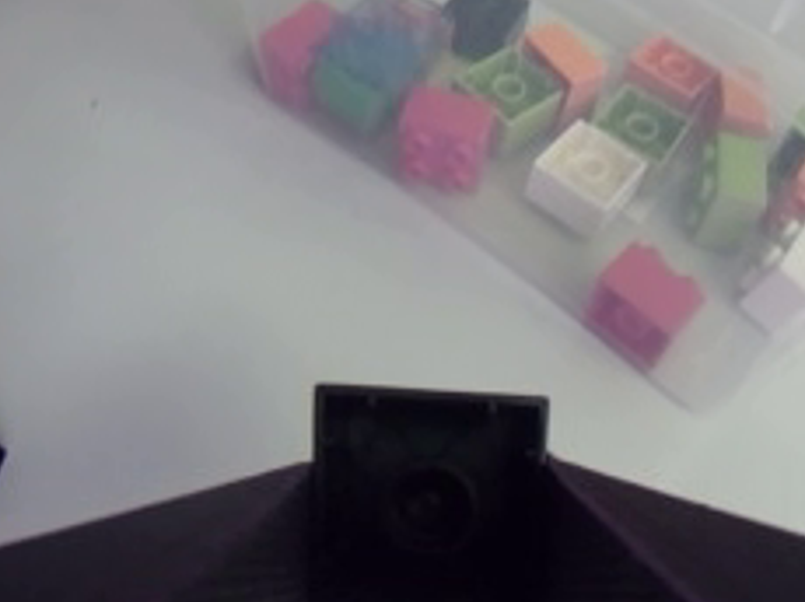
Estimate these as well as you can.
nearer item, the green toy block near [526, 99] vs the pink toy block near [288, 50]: the green toy block
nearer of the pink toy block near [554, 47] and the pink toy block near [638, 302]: the pink toy block near [554, 47]
